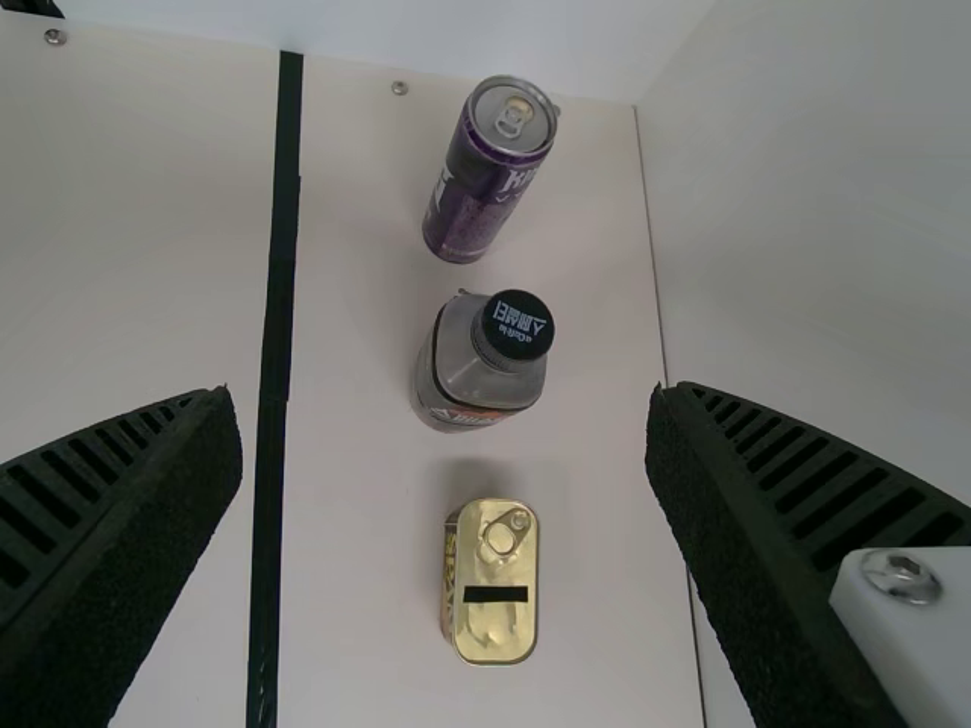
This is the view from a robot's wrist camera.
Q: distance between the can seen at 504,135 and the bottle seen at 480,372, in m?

~0.139 m

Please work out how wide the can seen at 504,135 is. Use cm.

~5.4 cm

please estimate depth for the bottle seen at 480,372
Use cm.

~31.7 cm

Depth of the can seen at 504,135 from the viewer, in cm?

~34.3 cm

